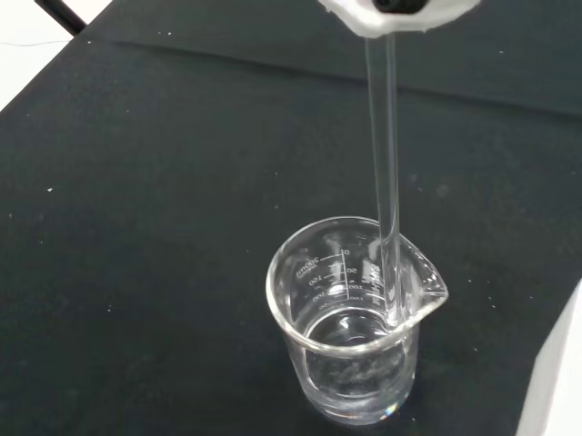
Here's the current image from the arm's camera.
the spot at pixel (50, 55) vs the spot at pixel (532, 139) closest: The spot at pixel (532, 139)
the spot at pixel (414, 233) depth estimate: 365 millimetres
measured distance the spot at pixel (414, 233) to the spot at pixel (1, 399): 273 millimetres
camera range to the spot at pixel (466, 83): 444 millimetres
larger camera distance the spot at pixel (84, 159) or the spot at pixel (150, 282): The spot at pixel (84, 159)
